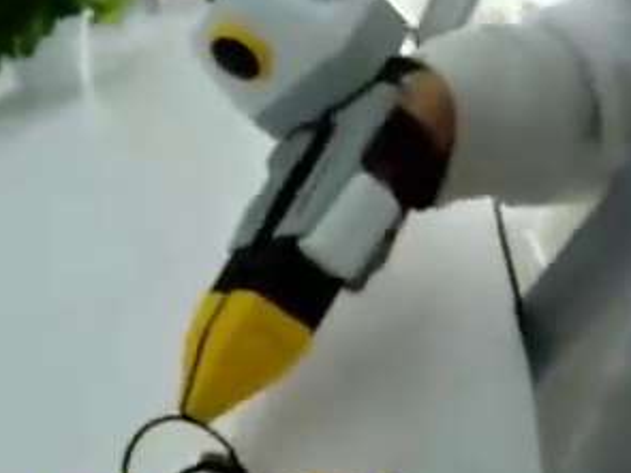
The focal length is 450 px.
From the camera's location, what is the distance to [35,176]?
394 millimetres

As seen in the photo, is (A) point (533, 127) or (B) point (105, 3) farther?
(B) point (105, 3)

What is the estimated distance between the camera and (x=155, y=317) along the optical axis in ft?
0.79

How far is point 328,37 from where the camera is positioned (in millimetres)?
148

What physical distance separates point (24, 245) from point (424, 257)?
293 mm

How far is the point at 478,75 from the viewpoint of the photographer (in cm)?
19.2

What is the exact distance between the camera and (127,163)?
1.330ft

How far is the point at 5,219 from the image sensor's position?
329mm

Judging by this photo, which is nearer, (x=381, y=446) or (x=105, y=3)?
(x=381, y=446)

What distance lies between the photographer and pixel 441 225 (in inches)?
12.71

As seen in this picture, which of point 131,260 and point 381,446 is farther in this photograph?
point 131,260

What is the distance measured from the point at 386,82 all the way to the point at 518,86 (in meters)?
0.08

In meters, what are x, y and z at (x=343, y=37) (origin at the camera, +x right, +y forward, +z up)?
(0.012, 0.148, 0.069)

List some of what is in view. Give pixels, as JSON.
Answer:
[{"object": "thin black rubber ring", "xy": [172, 444]}]

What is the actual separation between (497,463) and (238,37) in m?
0.21

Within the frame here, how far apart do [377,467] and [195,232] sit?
0.667ft

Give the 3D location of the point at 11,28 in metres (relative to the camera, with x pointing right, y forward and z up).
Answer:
(-0.431, 0.518, 0.329)

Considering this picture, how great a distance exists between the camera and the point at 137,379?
8.07 inches
